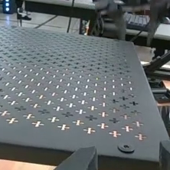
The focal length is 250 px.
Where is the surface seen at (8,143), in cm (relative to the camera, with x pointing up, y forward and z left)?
(-3.2, 13.6, 4.1)

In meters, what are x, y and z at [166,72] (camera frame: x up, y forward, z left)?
(0.042, 0.815, -0.272)

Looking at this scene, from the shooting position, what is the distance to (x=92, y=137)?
150 millimetres

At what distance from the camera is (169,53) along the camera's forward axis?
807 mm

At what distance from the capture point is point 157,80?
2.602 feet

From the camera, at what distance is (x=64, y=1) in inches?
47.71

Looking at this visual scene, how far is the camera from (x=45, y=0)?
1218 mm

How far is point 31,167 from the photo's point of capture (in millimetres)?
362

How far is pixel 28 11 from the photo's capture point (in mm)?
1248

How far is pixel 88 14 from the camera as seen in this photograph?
119.1 centimetres

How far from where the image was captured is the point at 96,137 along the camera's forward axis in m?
0.151
